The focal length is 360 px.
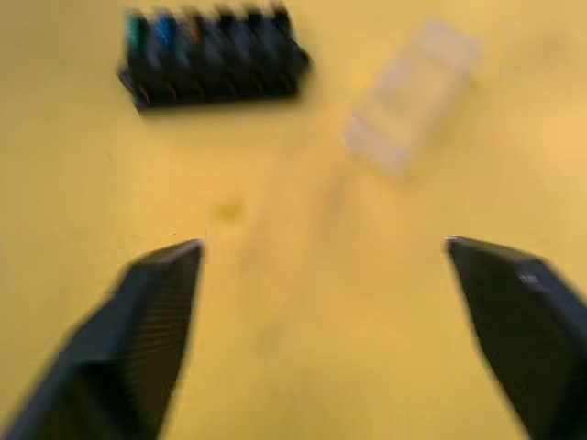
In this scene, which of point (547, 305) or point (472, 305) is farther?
point (472, 305)

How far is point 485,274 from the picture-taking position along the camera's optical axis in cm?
8.4

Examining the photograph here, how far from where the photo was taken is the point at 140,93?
0.639 feet

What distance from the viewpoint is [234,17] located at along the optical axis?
0.650 ft

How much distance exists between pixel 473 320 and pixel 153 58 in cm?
18.6

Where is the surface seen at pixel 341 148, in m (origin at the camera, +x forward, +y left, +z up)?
(0.201, -0.028, 0.041)

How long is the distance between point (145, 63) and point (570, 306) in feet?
0.651

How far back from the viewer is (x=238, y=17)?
0.651ft

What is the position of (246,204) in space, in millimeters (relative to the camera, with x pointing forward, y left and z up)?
(184, 24, 8)

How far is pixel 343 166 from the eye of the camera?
0.196m

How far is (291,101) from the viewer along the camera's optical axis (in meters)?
0.215

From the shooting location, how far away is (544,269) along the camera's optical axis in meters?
0.072

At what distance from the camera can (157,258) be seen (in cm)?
7.9

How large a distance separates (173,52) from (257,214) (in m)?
0.096

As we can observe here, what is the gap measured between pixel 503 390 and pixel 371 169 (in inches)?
5.33

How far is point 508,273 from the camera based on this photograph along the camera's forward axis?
7.4cm

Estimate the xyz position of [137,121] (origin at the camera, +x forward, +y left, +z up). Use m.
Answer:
(0.205, 0.090, 0.057)

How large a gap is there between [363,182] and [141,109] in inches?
5.18
